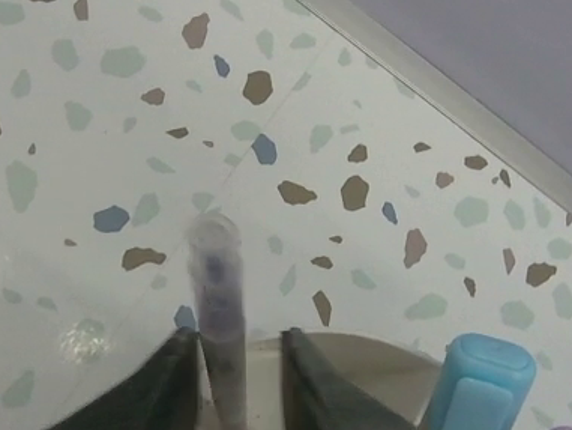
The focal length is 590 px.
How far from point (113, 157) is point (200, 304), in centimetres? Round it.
8 cm
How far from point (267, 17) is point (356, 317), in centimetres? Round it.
16 cm
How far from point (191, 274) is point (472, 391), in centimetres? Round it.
14 cm
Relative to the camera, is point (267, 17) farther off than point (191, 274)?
yes
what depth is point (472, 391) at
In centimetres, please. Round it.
16 cm
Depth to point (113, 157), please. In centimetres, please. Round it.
27 cm
